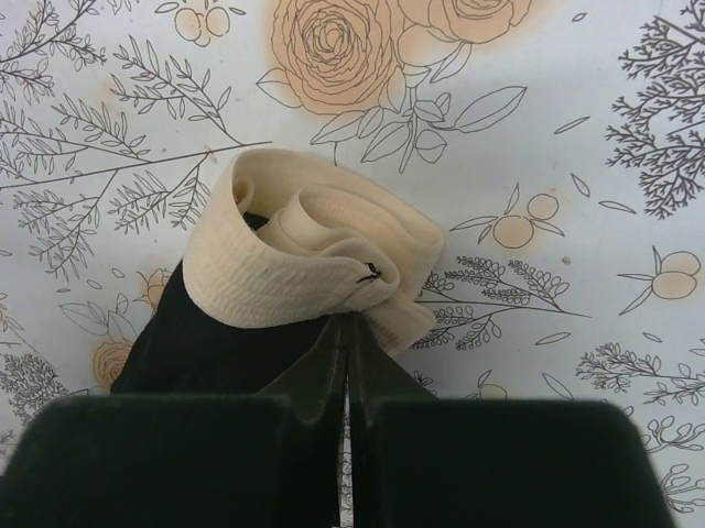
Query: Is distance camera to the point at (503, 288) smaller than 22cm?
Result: Yes
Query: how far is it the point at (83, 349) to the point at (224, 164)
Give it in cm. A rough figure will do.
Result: ~12cm
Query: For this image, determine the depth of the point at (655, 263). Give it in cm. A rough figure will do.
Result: About 12cm from the camera.
